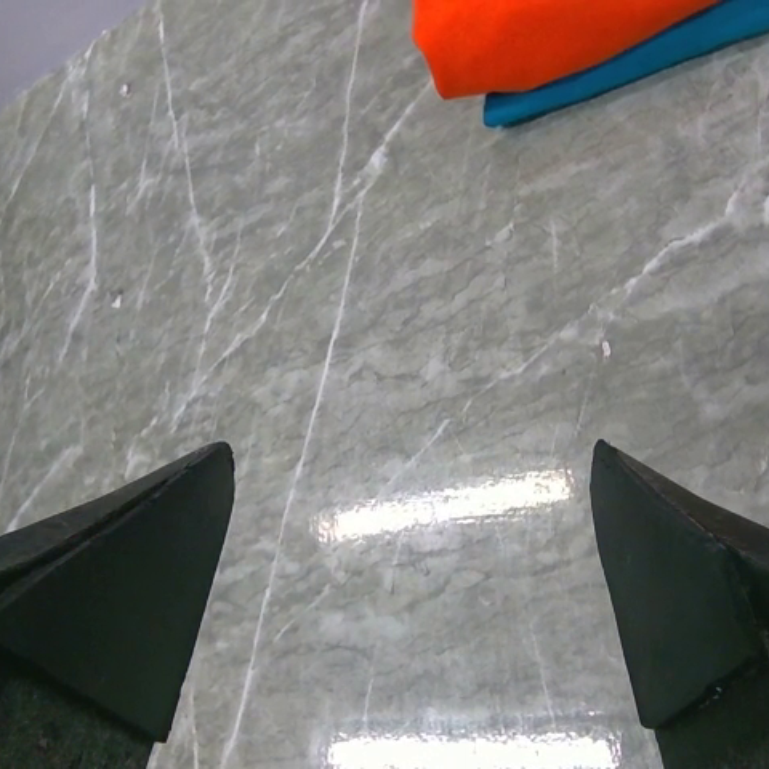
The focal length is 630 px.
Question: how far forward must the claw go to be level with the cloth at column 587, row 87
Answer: roughly 22.5 cm

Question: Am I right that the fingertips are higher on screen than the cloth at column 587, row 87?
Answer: no

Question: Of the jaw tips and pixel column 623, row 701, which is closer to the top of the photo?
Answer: the jaw tips

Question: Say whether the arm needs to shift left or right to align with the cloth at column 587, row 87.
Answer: right

